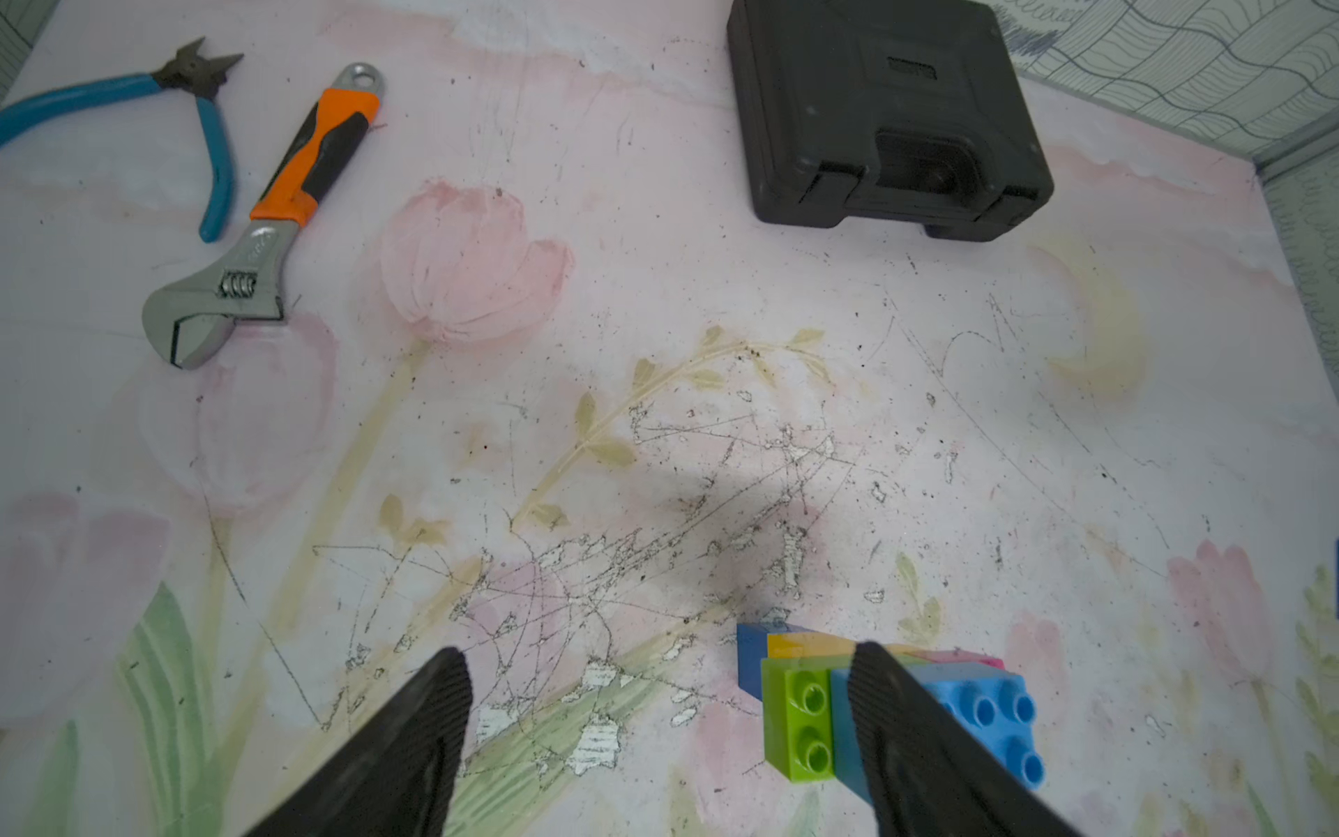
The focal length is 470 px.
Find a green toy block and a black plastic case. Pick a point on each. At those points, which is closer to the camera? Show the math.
Green toy block: at (797, 684), depth: about 16.1 cm
Black plastic case: at (886, 123), depth: about 32.7 cm
Comparison: 16.1 < 32.7
Closer to the camera: green toy block
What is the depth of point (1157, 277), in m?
0.468
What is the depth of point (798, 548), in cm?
29.8
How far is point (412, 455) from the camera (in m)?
0.255
